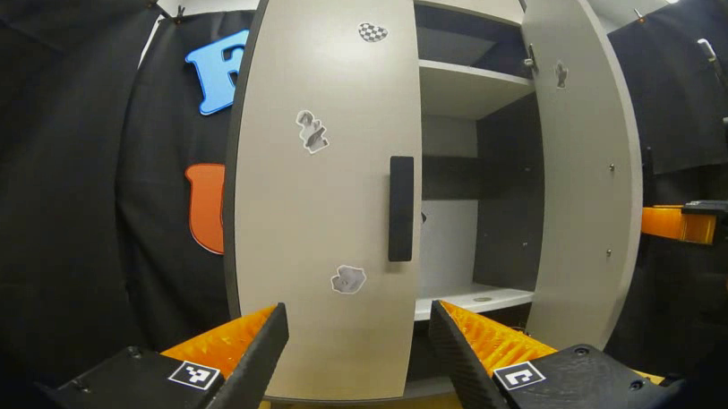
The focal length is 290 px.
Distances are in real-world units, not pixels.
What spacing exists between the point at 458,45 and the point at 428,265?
0.577m

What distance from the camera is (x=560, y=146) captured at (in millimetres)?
354

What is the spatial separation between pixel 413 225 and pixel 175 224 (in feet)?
2.120

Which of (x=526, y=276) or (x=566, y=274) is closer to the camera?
(x=566, y=274)

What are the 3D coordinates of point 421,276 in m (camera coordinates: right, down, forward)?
(0.139, 0.204, 0.673)

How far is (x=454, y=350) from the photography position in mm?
105

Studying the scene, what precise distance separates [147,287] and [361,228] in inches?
27.91

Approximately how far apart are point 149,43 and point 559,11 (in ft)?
3.646

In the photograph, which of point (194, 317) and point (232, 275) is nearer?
point (232, 275)

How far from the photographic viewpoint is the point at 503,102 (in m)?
0.484

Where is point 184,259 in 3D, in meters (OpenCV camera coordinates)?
(-0.483, 0.176, 0.651)

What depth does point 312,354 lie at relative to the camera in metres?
0.366

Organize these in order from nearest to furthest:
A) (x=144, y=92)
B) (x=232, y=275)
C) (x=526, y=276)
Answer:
(x=232, y=275) → (x=526, y=276) → (x=144, y=92)

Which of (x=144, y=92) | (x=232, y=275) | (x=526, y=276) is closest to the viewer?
(x=232, y=275)

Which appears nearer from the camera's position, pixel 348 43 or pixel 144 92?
pixel 348 43

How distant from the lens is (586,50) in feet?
0.819

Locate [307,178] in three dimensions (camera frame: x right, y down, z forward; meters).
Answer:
(-0.069, -0.035, 0.341)

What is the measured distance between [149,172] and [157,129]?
0.143m

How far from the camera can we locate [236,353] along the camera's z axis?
0.302ft

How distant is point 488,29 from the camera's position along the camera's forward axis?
16.14 inches

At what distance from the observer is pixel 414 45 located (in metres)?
0.353

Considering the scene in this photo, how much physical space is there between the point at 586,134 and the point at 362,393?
1.864 feet

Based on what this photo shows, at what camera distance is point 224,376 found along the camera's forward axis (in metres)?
0.073
